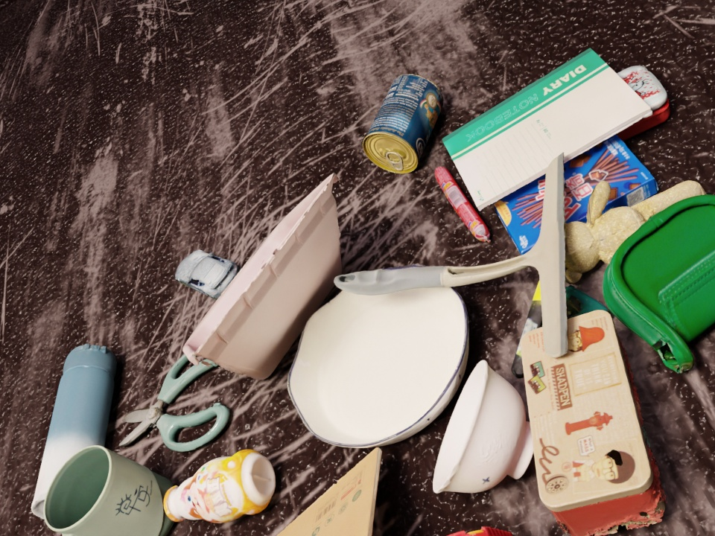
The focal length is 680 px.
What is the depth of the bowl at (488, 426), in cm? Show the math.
Edges: (485, 360), (438, 493)
Real span across the view ≈ 12.1 cm
Apparent span = sqrt((485 - 438)^2 + (493 - 360)^2) = 141 px
Depth = focal length * real span / apparent span = 680 * 12.1 / 141 = 58.4 cm
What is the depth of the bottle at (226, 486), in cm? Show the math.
Edges: (163, 507), (275, 474)
Real span across the view ≈ 11.7 cm
Apparent span = sqrt((275 - 163)^2 + (507 - 474)^2) = 117 px
Depth = focal length * real span / apparent span = 680 * 11.7 / 117 = 68.0 cm
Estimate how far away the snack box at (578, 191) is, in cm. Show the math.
Edges: (508, 233), (640, 161)
Real span across the view ≈ 16.2 cm
Apparent span = sqrt((640 - 508)^2 + (233 - 161)^2) = 150 px
Depth = focal length * real span / apparent span = 680 * 16.2 / 150 = 73.4 cm
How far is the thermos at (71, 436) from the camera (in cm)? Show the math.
Edges: (84, 344), (45, 518)
Real span across the view ≈ 21.8 cm
Apparent span = sqrt((84 - 45)^2 + (518 - 344)^2) = 178 px
Depth = focal length * real span / apparent span = 680 * 21.8 / 178 = 83.3 cm
